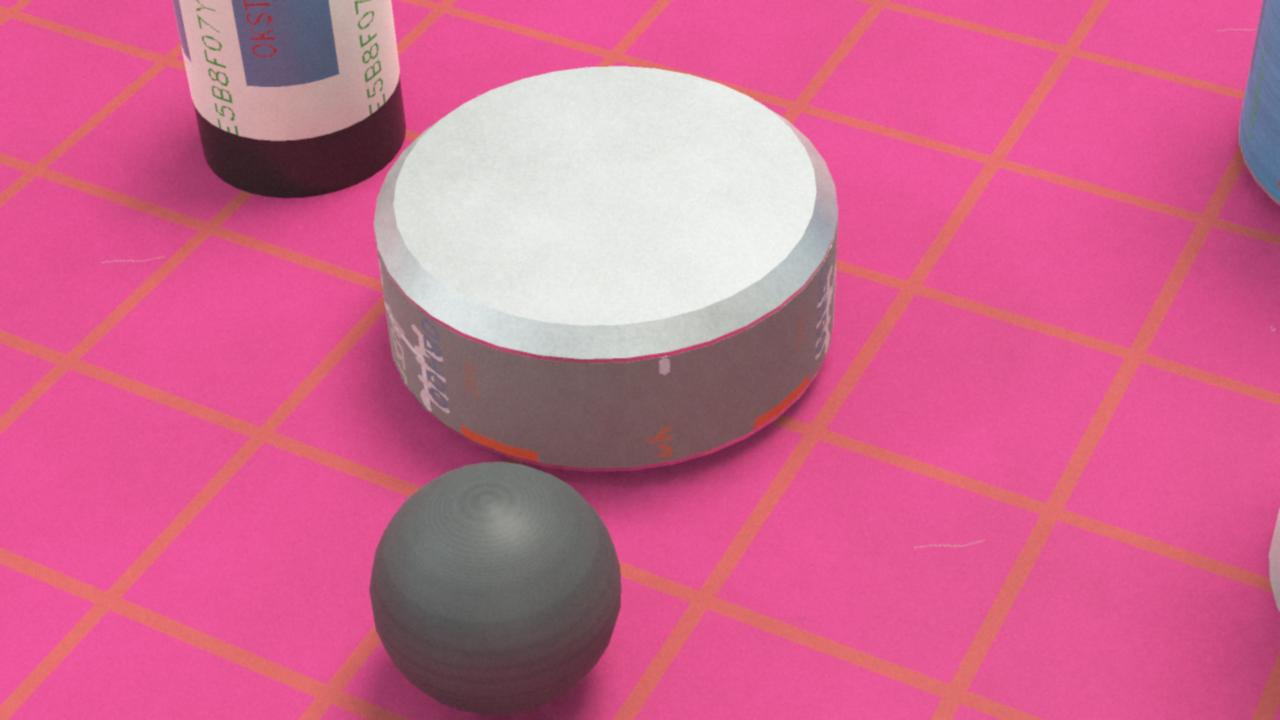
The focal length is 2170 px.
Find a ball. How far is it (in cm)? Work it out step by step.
Pixel: (495, 588)
Opposite edges: (369, 588), (620, 588)
Apparent size = 620 − 369 = 251 px
Real size ≈ 3.9 cm
Distance from the camera = focal length × real size / apparent size = 2170 × 3.9 / 251 = 33.7 cm
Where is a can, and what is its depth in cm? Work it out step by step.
Pixel: (608, 268)
Opposite edges: (381, 276), (835, 261)
Apparent size = √((835 − 381)² + (276 − 261)²) = 454 px
Real size ≈ 8.1 cm
Distance from the camera = focal length × real size / apparent size = 2170 × 8.1 / 454 = 38.7 cm
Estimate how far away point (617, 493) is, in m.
0.39
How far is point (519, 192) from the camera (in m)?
0.40
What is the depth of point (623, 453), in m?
0.38
